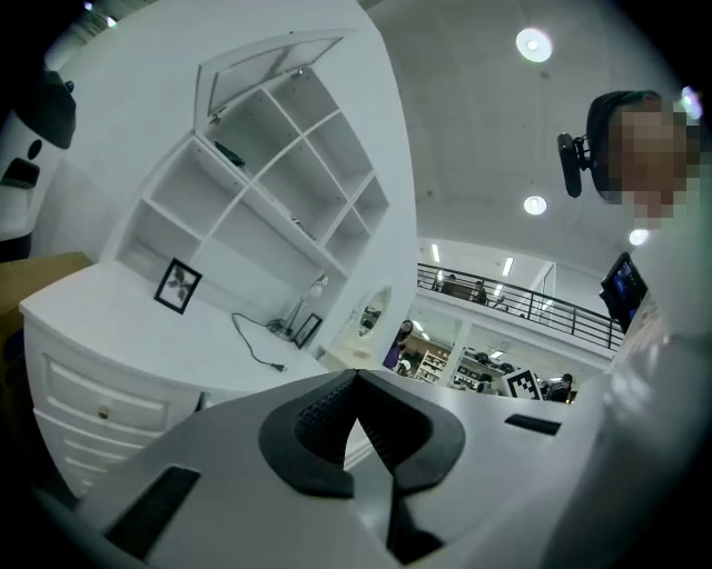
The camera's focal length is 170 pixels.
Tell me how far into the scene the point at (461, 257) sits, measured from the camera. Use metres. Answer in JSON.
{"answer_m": 5.18}

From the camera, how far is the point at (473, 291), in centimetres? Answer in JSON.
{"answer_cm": 411}

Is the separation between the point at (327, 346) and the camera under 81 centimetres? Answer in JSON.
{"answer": false}

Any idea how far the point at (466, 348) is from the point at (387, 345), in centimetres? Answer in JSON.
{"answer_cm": 254}

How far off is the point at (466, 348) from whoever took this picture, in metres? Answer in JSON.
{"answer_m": 3.47}

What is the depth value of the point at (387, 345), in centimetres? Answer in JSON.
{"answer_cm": 239}

